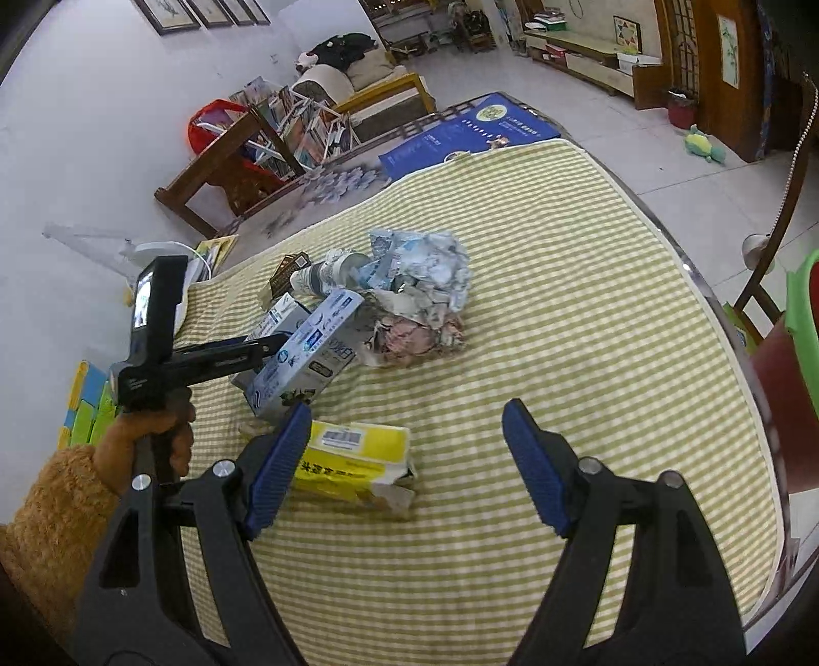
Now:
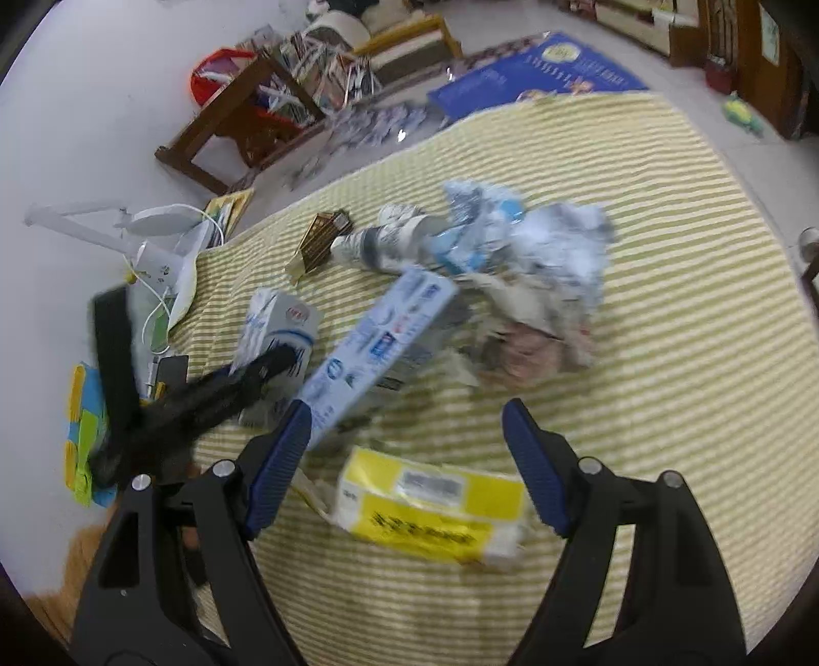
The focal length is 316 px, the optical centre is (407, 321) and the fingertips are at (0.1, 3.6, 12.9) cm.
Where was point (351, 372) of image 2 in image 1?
[293, 357]
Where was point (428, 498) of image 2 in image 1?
[339, 447]
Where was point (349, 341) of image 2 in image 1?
[293, 337]
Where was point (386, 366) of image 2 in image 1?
[315, 352]
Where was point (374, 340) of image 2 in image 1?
[309, 335]
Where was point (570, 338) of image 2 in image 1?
[440, 327]
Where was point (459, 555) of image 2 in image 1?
[359, 490]
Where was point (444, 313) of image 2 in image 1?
[356, 317]
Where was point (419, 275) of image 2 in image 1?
[341, 292]
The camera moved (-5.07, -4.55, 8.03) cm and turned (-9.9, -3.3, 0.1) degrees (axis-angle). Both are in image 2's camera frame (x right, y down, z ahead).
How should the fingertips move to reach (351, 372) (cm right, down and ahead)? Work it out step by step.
Match in image 1: (293, 357)
Lens distortion: small
Without the rotation = (293, 357) rotated by (9.9, 3.3, -0.1) degrees = (314, 302)
Disparity in y = 302 - 372 = -70 px
Pixels from centre = 302 - 321 = -19 px
Depth = (focal length · move down - pixels from centre · move ahead) / disparity = (316 · (-4.55) - (-19) · 8.03) / (-70) = (-1437.8 - (-152.57)) / (-70) = -1285.23 / (-70) = 18.4 cm
Right of the camera = (x - centre x) · depth / focal length = (351 - 407) · 18.4 / 316 = -3.3 cm
Down from the camera = (y - centre y) · depth / focal length = (372 - 321) · 18.4 / 316 = 3.0 cm
Offset = (right, down, depth) - fingertips = (-3.3, 3.0, 18.4) - (0.1, 3.6, 12.9) = (-3.4, -0.6, 5.5) cm
Between the fingers? no
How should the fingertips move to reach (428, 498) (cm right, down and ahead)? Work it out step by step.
Match in image 1: (339, 447)
Lens distortion: too large to triangulate
Estimated depth ≈ 16.1 cm
Right of the camera ≈ 1.2 cm
Down from the camera ≈ 10.2 cm
Offset = (right, down, depth) - fingertips = (1.2, 10.2, 16.1) - (0.1, 3.6, 12.9) = (1.1, 6.6, 3.2) cm
Between the fingers? no
